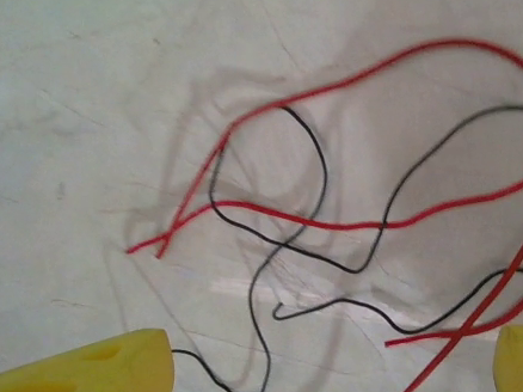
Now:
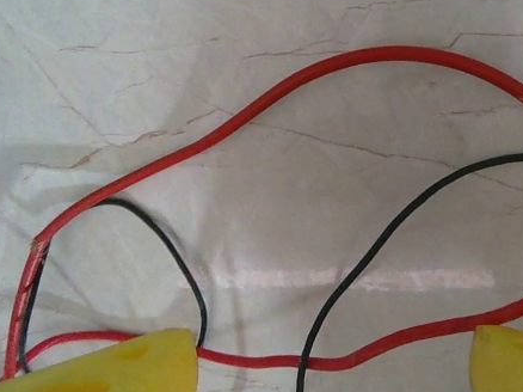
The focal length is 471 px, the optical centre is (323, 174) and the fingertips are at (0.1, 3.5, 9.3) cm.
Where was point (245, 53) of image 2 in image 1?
[397, 24]
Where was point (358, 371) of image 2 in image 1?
[414, 229]
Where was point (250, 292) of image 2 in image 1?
[361, 177]
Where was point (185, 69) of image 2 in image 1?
[358, 29]
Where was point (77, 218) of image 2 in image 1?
[253, 119]
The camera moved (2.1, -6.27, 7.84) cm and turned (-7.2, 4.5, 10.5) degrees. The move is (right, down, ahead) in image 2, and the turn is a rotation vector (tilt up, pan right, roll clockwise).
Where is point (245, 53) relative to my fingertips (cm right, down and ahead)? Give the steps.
Same point in image 1: (397, 24)
Lens distortion: small
Without the rotation = (397, 24) rotated by (7.2, -4.5, -10.5) degrees = (327, -51)
Parallax in y = -51 - 53 = -104 px
Pixels from centre = -51 - 174 = -225 px
Depth = (focal length * move down - pixels from centre * move ahead) / parallax = (471 * (-6.27) - (-225) * 7.84) / (-104) = (-2953.17 - (-1764)) / (-104) = -1189.17 / (-104) = 11.4 cm
Right of the camera = (x - centre x) * depth / focal length = (245 - 323) * 11.4 / 471 = -1.9 cm
Down from the camera = (y - centre y) * depth / focal length = (53 - 174) * 11.4 / 471 = -2.9 cm
Offset = (right, down, depth) - fingertips = (-1.9, -2.9, 11.4) - (0.1, 3.5, 9.3) = (-2.0, -6.4, 2.1) cm
Between the fingers? no
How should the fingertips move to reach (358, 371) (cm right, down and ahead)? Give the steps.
Same point in image 1: (414, 229)
Lens distortion: small
Without the rotation = (414, 229) rotated by (7.2, -4.5, -10.5) degrees = (379, 156)
Parallax in y = 156 - 371 = -215 px
Pixels from centre = 156 - 174 = -18 px
Depth = (focal length * move down - pixels from centre * move ahead) / parallax = (471 * (-6.27) - (-18) * 7.84) / (-215) = (-2953.17 - (-141.12)) / (-215) = -2812.05 / (-215) = 13.1 cm
Right of the camera = (x - centre x) * depth / focal length = (358 - 323) * 13.1 / 471 = 1.0 cm
Down from the camera = (y - centre y) * depth / focal length = (371 - 174) * 13.1 / 471 = 5.5 cm
Offset = (right, down, depth) - fingertips = (1.0, 5.5, 13.1) - (0.1, 3.5, 9.3) = (0.9, 2.0, 3.8) cm
Between the fingers? no
